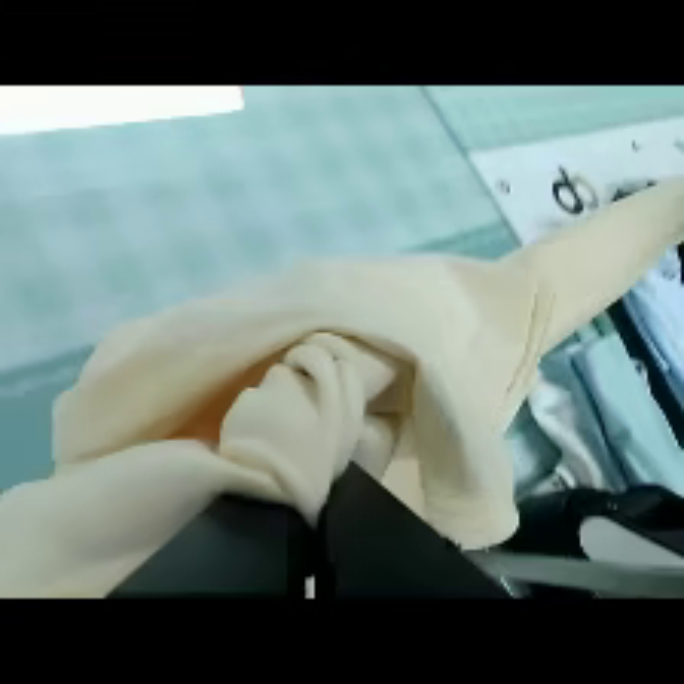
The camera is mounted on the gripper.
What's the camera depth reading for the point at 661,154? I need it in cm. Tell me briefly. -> The point at 661,154 appears at a camera distance of 133.1 centimetres.
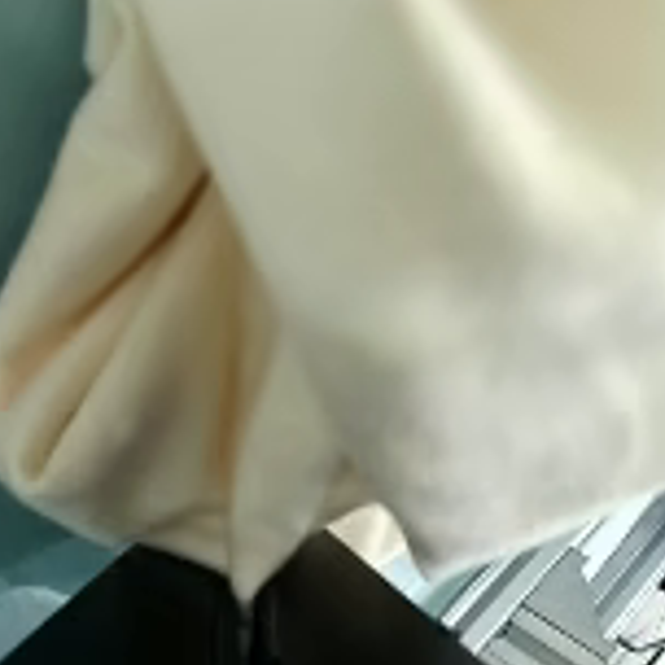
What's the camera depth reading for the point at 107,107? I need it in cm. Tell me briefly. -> The point at 107,107 appears at a camera distance of 11.1 centimetres.
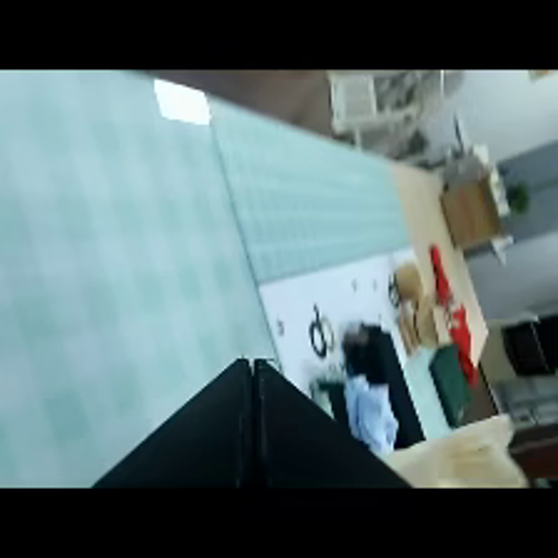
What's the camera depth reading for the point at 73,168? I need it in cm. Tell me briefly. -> The point at 73,168 appears at a camera distance of 54.5 centimetres.
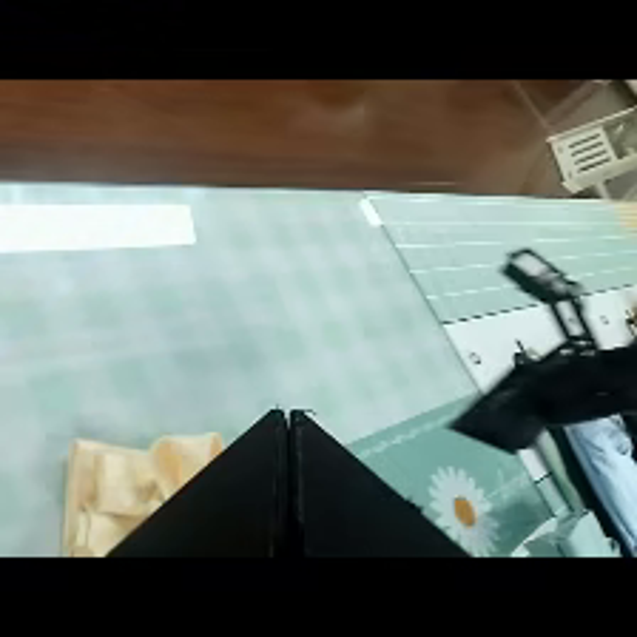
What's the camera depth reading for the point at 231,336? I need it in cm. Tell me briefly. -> The point at 231,336 appears at a camera distance of 76.8 centimetres.
